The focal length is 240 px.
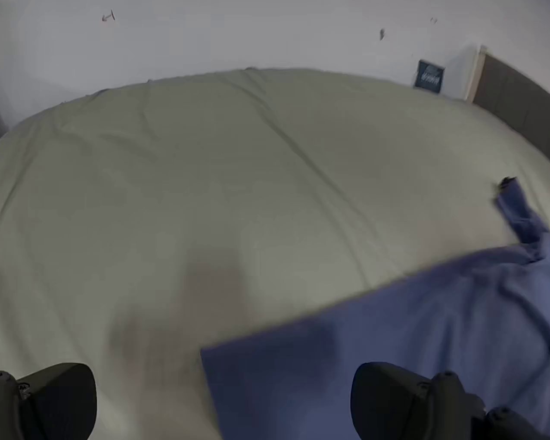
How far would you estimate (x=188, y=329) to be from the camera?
0.148 metres

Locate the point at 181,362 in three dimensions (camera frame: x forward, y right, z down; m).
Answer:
(0.131, -0.057, 0.092)

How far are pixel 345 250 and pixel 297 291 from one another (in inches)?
2.37

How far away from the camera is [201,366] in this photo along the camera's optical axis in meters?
0.132

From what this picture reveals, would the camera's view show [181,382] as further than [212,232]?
No

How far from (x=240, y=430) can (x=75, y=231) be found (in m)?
0.239

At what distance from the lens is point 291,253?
0.201 meters

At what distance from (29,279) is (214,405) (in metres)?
0.214

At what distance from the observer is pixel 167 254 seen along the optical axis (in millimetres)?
188

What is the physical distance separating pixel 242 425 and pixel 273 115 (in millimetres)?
416

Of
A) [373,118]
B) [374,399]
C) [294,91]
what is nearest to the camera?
[374,399]

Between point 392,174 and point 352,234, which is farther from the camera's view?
point 392,174

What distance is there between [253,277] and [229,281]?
19 millimetres

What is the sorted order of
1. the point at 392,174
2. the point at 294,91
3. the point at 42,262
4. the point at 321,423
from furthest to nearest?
the point at 294,91
the point at 392,174
the point at 42,262
the point at 321,423

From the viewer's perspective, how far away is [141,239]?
0.196 meters

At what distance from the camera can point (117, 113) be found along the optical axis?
42.4 cm

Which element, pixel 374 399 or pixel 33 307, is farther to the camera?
pixel 33 307

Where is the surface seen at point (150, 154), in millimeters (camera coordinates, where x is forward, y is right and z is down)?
(295, -164, -93)

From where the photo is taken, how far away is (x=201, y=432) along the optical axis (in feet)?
0.336

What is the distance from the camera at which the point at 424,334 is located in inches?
6.18

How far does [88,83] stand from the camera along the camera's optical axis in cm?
63.5

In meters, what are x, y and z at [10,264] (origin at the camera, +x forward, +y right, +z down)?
(0.153, -0.282, 0.039)

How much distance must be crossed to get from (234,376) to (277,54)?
941mm
